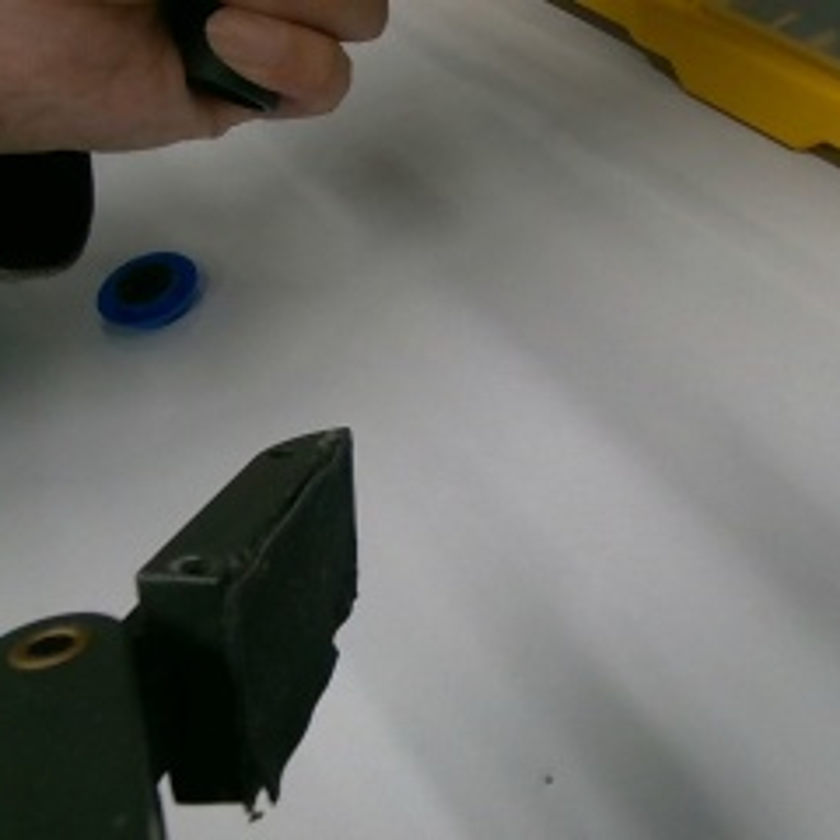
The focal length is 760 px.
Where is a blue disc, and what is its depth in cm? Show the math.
Location: (152, 288)
Opposite edges: (103, 290), (197, 290)
Size in the image = 197 - 103 = 94 px
Physical size: about 2.8 cm
Distance = focal length * physical size / size in the image = 760 * 2.8 / 94 = 22.6 cm
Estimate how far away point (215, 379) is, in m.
0.21
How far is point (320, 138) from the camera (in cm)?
26.8
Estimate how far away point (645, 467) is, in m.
0.18
